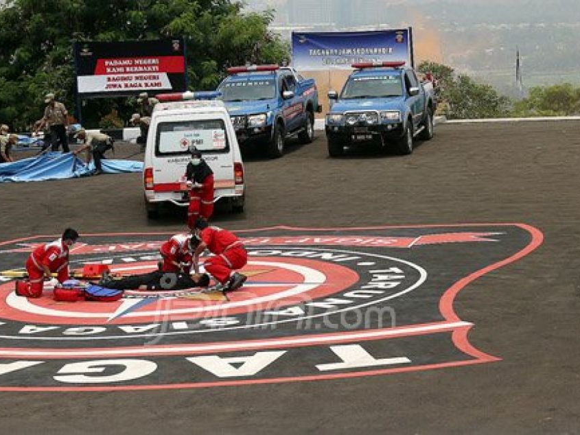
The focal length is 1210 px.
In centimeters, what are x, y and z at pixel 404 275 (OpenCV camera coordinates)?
(154, 78, 1626)

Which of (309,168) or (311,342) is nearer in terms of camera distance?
(311,342)

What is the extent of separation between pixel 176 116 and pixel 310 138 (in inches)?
480

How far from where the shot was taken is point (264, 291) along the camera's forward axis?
1559 cm

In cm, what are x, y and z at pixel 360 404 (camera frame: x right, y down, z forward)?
(60, 160, 1038)

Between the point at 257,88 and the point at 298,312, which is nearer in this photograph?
the point at 298,312

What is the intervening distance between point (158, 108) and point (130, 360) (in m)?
11.0

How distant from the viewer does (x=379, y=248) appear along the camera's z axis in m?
18.4

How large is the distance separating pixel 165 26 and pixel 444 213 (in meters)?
27.1

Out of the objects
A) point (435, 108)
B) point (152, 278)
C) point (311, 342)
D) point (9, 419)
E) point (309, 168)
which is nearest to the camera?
point (9, 419)

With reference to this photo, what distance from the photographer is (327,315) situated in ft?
46.1

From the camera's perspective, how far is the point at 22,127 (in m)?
47.3

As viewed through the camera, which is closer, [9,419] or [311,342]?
[9,419]

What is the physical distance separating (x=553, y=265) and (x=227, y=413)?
24.4 ft

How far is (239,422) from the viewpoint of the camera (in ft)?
32.7

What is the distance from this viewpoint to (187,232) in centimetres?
2065

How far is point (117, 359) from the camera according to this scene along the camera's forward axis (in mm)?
12468

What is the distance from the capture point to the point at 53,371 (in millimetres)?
12115

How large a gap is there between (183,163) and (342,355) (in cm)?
1026

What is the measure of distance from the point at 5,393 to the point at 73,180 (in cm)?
1730

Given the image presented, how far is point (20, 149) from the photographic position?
35.5 meters

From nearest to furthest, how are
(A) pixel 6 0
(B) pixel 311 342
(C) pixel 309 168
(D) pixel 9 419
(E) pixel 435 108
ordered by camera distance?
(D) pixel 9 419, (B) pixel 311 342, (C) pixel 309 168, (E) pixel 435 108, (A) pixel 6 0

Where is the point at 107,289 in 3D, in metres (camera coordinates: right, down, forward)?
(-2.37, 0.93, 15.69)
